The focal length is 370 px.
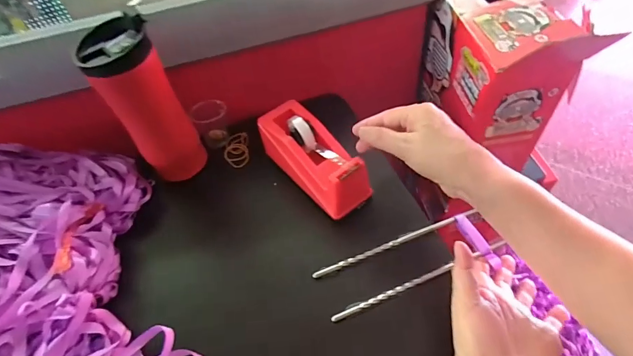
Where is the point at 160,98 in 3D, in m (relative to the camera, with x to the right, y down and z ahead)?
(-0.175, -0.089, 0.420)

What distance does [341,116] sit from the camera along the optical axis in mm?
570

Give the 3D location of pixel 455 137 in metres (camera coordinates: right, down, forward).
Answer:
(0.117, -0.034, 0.307)

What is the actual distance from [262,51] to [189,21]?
0.819 ft

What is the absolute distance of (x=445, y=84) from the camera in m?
0.544

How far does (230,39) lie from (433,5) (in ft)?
1.313

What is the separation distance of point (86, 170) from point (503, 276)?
517 millimetres

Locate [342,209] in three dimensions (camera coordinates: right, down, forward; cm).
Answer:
(3.1, 3.6, 42.0)

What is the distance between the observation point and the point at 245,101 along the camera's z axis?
1.770 ft

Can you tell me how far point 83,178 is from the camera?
48.2 cm

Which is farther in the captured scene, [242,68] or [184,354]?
[242,68]

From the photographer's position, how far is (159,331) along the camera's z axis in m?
0.353

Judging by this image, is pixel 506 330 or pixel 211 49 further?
pixel 211 49

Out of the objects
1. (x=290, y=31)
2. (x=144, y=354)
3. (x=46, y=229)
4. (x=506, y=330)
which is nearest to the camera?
(x=506, y=330)

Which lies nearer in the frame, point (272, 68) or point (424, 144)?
point (424, 144)

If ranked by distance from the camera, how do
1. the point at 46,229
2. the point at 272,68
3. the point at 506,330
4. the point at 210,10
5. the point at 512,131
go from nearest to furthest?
1. the point at 506,330
2. the point at 46,229
3. the point at 512,131
4. the point at 272,68
5. the point at 210,10

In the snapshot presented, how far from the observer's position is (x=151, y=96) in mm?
409

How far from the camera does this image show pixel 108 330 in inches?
14.19

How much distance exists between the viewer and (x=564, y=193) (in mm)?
1350

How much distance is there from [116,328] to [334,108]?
400 millimetres

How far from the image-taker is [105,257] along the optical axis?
40.8 cm

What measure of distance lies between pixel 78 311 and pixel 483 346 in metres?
0.358

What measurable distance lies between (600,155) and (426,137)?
4.949 feet
